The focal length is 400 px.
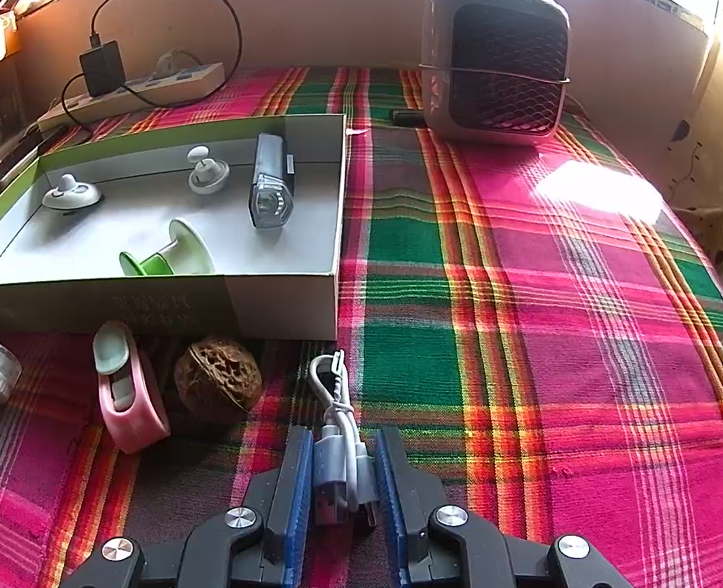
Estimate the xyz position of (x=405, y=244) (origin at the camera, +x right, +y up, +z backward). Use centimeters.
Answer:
(2.2, 2.5, -20.1)

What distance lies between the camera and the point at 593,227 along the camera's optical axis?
0.227 metres

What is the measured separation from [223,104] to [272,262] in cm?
27.2

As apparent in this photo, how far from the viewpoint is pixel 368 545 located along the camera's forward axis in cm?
10.3

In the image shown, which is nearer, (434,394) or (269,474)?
(269,474)

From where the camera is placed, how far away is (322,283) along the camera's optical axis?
133 millimetres

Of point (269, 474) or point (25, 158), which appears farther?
point (25, 158)

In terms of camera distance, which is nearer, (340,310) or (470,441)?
(470,441)

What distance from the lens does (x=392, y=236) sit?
0.671ft

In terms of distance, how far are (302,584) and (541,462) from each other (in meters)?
0.089

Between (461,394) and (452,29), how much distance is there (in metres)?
0.238

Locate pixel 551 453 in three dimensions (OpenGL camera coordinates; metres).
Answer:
(0.069, -0.055, -0.124)

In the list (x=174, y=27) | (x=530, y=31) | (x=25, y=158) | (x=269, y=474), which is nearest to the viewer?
(x=269, y=474)

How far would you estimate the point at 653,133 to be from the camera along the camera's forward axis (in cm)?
47.0

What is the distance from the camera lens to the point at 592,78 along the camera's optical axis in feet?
1.431

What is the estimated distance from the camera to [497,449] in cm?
12.6

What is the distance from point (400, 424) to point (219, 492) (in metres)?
0.065

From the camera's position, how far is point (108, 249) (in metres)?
0.195

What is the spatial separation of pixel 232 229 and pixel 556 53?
26.2cm

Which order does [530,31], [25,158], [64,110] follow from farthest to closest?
[64,110]
[25,158]
[530,31]

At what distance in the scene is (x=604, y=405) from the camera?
138mm

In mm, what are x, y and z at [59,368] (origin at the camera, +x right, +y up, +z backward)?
(-135, -30, -140)

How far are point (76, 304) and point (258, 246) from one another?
92 mm
